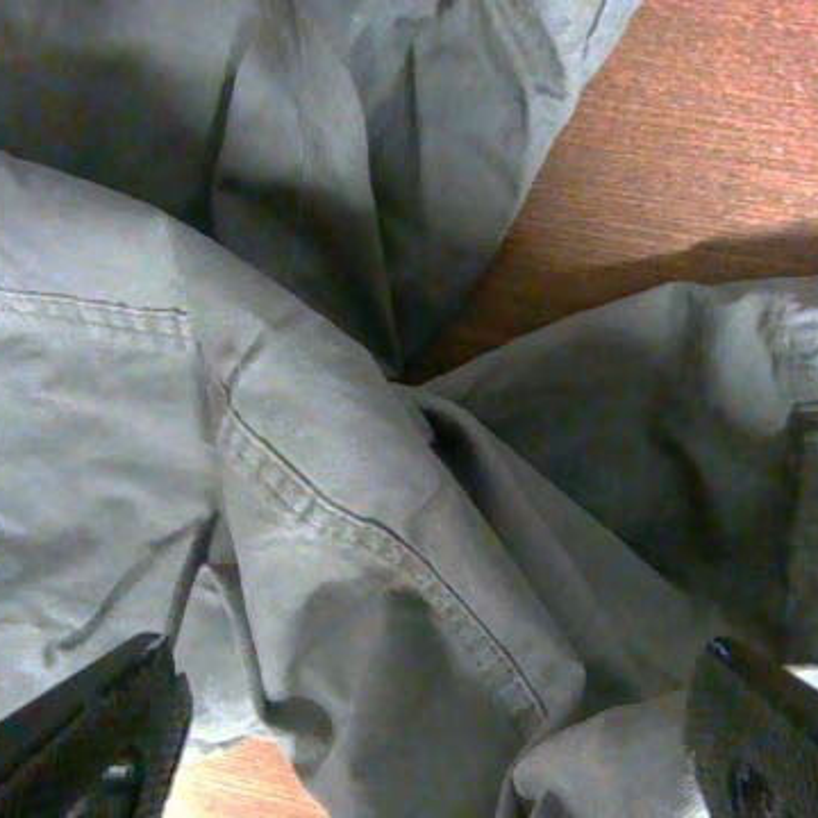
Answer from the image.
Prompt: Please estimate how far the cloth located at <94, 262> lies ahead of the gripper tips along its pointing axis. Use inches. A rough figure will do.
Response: around 4 inches

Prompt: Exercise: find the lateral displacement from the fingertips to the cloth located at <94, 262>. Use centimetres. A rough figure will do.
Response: 9 centimetres to the left

